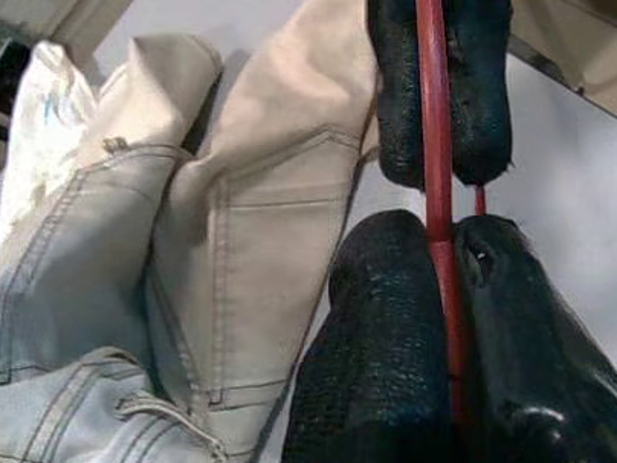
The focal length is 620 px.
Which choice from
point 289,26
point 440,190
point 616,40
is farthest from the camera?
point 616,40

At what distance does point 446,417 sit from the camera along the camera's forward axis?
60 millimetres

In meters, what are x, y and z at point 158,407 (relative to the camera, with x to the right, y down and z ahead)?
(-0.064, 0.075, 0.279)

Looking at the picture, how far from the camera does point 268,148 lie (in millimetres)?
379

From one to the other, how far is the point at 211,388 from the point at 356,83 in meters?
0.211

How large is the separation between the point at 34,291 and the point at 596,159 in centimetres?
28.5

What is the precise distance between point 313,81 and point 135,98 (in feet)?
0.397

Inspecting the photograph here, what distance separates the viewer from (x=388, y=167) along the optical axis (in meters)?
0.159

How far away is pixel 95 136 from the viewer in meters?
0.434

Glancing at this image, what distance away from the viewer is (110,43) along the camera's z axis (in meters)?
0.721

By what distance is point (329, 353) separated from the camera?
0.068m

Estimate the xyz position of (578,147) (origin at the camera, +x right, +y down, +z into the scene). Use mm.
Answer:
(144, -45, 316)

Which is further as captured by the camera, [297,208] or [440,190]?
[297,208]

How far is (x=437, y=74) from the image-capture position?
9.4 centimetres

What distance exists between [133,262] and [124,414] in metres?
0.132

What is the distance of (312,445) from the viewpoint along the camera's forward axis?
6.1cm

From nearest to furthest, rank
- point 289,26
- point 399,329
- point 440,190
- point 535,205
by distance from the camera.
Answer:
point 399,329 → point 440,190 → point 535,205 → point 289,26

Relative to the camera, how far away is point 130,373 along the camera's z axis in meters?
0.317

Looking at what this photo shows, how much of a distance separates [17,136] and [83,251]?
0.440m

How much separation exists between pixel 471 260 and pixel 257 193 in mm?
315

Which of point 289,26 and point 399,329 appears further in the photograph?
point 289,26

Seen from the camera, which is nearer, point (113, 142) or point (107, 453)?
point (107, 453)

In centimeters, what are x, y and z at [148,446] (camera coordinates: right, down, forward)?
(-6.3, 8.6, 26.2)
